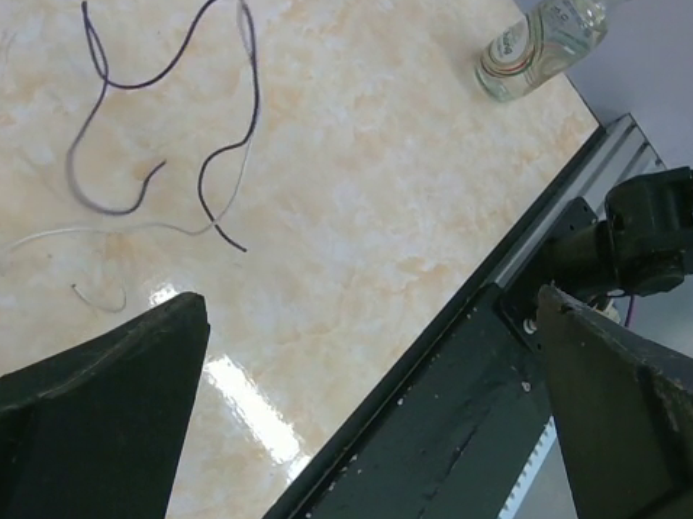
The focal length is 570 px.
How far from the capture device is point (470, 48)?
583 mm

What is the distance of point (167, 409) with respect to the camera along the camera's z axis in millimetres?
123

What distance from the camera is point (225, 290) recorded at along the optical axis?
0.366m

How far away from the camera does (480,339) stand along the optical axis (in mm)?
467

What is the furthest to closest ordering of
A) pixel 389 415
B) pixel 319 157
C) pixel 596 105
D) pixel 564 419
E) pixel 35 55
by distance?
1. pixel 596 105
2. pixel 319 157
3. pixel 389 415
4. pixel 35 55
5. pixel 564 419

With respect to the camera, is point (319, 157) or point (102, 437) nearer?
point (102, 437)

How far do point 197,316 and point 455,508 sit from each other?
1.068ft

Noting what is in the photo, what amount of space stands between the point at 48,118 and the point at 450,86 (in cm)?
36.0

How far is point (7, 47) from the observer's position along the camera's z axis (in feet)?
1.103

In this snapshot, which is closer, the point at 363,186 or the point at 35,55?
the point at 35,55

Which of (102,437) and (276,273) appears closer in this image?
(102,437)

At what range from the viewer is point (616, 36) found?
67.5 cm

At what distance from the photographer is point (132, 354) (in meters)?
0.105

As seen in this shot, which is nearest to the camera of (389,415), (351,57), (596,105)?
(389,415)

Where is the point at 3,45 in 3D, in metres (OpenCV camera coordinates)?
(-0.204, -0.127, 0.335)

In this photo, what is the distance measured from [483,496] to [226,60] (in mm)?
373

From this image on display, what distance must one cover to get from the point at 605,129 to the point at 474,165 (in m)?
0.312

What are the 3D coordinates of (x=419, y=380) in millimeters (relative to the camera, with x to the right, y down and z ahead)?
(55, 89, 423)

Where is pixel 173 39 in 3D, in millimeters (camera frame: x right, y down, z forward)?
(-123, -156, 398)

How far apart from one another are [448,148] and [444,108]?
0.045 meters

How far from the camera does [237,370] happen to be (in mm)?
356

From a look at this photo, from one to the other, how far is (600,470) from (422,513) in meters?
0.311

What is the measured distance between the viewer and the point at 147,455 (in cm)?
11.3
